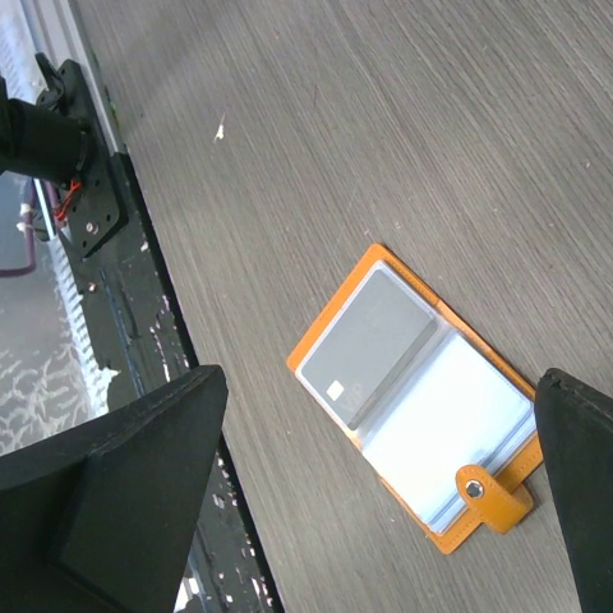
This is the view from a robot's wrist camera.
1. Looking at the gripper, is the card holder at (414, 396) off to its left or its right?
It's right for the card holder at (414, 396).
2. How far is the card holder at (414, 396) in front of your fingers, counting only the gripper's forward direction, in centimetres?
About 8.4 centimetres.
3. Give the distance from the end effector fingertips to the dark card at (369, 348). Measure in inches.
It's 7.2 inches.
